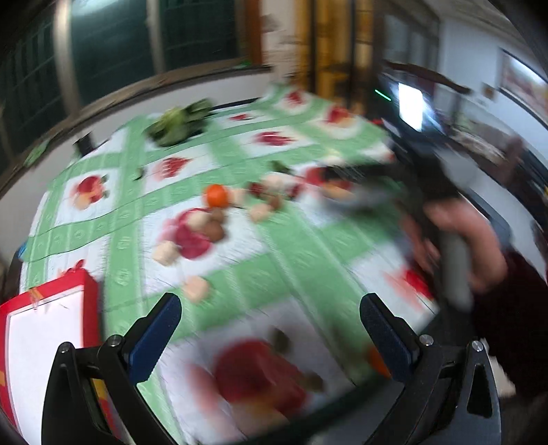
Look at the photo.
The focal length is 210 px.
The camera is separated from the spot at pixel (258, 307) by 176 millimetres.
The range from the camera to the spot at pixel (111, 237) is 241 millimetres.
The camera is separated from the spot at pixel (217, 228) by 224 millimetres.
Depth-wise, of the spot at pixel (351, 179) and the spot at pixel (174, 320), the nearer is the spot at pixel (174, 320).
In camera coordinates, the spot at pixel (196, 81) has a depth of 1068 millimetres.
